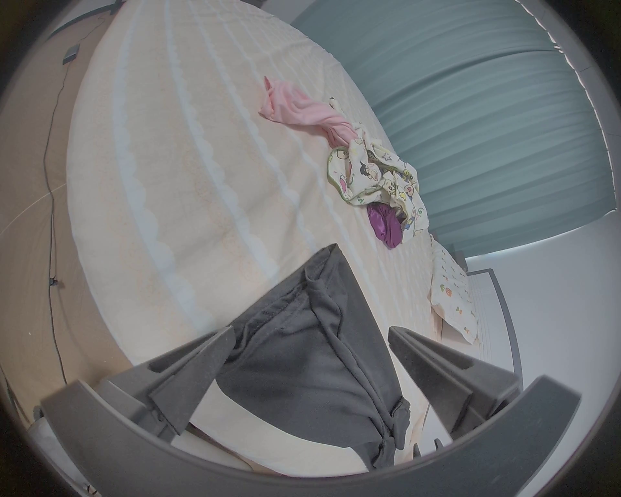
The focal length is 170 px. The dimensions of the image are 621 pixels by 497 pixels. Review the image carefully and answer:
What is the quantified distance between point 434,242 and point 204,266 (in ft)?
4.485

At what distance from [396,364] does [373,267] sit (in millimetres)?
254

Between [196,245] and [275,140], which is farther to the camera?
[275,140]

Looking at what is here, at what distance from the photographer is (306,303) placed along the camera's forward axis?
0.577ft

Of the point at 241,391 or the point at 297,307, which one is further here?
the point at 297,307

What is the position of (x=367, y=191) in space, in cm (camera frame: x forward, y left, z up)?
(29.7, -10.8, 10.8)

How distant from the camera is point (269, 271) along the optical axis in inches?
6.54

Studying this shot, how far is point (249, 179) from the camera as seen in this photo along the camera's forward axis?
0.563ft

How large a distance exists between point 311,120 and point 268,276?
0.267 metres

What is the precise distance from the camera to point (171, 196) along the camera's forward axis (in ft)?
0.371

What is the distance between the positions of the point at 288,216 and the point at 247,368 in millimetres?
163

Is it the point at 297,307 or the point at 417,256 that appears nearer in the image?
the point at 297,307

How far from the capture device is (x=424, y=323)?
0.557 meters

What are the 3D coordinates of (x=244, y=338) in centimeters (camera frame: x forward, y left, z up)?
(12.1, 5.3, -7.2)

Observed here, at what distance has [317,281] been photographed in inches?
7.12

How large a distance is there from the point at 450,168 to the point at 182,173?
172.8 centimetres

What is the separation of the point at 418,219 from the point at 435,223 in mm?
1399

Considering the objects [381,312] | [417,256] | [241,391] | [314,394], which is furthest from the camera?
[417,256]

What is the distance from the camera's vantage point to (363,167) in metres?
0.315

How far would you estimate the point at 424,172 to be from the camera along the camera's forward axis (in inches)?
48.26

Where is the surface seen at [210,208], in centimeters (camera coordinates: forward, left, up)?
(13.7, 8.9, 3.6)

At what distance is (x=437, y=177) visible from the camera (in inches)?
46.40

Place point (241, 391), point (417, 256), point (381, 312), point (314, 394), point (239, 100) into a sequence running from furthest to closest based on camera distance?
point (417, 256) > point (381, 312) > point (239, 100) > point (314, 394) > point (241, 391)
